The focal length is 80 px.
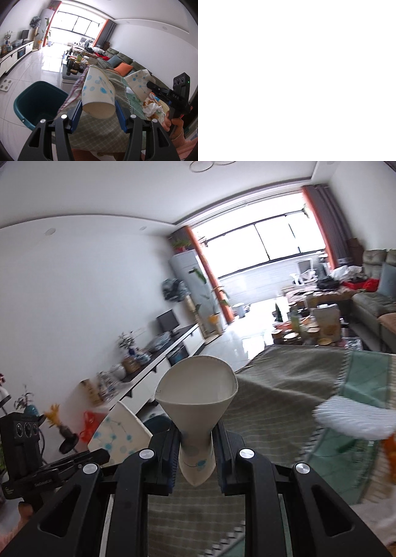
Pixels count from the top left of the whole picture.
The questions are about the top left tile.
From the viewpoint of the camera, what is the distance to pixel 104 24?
9.271 feet

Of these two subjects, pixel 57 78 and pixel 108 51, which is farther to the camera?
pixel 108 51

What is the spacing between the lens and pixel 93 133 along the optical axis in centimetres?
12.5

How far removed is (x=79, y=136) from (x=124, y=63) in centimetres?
222.1

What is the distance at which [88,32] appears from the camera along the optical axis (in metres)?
3.84

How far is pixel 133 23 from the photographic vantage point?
6.607 ft

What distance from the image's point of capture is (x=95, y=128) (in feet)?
0.44

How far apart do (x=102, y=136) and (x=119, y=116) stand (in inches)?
3.17

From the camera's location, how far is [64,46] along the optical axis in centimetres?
348.4

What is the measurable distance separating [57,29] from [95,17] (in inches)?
85.06

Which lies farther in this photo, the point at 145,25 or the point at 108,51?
the point at 108,51

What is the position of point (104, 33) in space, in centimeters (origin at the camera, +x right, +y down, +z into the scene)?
(25.9, -232.2, 304.8)

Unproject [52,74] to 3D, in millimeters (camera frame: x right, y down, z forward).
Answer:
(-935, -154, 1315)

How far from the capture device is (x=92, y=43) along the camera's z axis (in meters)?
3.75

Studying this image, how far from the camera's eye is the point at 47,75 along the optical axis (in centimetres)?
120.7

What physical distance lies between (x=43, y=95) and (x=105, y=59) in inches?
93.99

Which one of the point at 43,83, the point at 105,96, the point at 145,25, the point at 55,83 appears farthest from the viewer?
the point at 145,25
